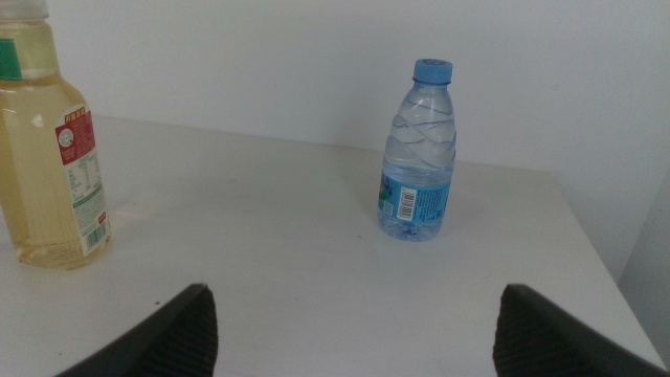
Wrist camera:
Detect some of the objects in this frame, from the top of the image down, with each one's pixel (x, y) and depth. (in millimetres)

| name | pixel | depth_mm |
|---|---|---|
| blue plastic water bottle | [418, 167] | 423 |
| yellow liquid bottle | [52, 202] | 354 |

